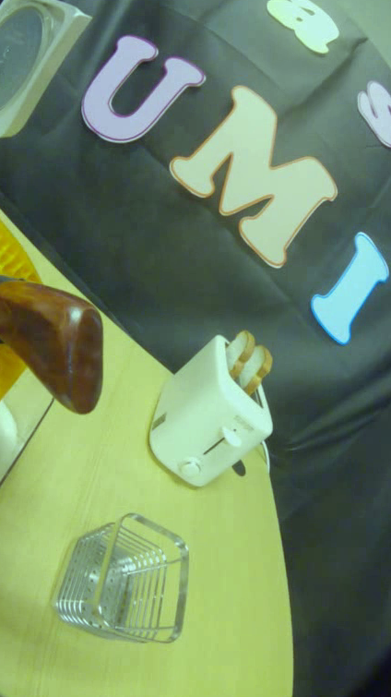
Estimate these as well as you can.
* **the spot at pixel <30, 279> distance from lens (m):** 0.105
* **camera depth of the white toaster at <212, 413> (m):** 0.379
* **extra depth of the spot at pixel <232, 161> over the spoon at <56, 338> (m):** 0.477
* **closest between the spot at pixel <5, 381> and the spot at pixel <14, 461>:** spot at pixel <5, 381>
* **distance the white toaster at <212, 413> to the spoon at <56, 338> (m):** 0.331
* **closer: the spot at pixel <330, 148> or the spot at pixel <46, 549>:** spot at pixel <46, 549>
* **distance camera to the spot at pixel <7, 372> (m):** 0.093
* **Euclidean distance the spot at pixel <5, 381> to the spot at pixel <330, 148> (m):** 0.825
